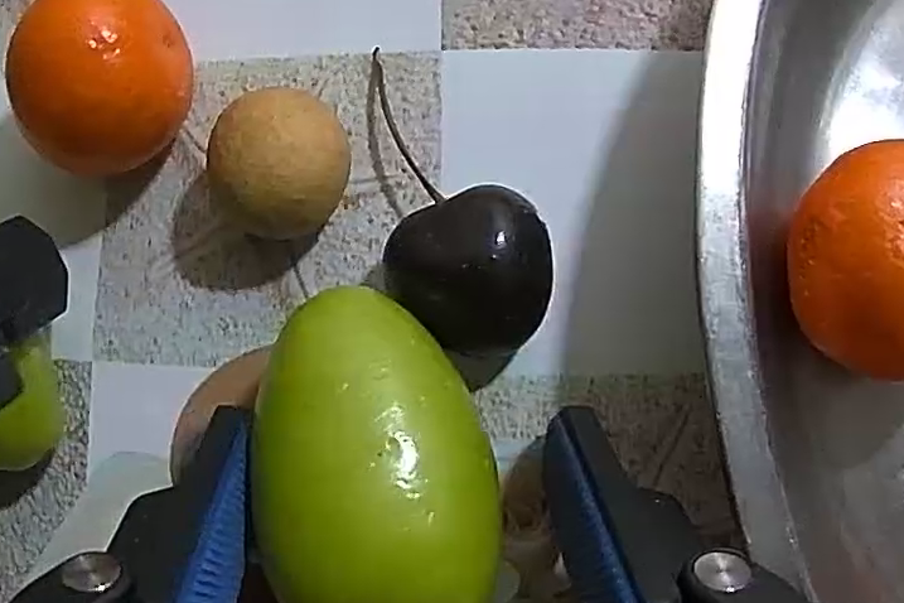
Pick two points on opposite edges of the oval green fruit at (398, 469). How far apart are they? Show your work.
True size ≈ 3.5 cm
Endpoints: (251, 469), (496, 469)
Size in the image = 496 − 251 = 245 px
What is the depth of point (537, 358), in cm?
13.0
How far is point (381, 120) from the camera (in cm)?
14.5
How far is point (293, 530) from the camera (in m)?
0.10
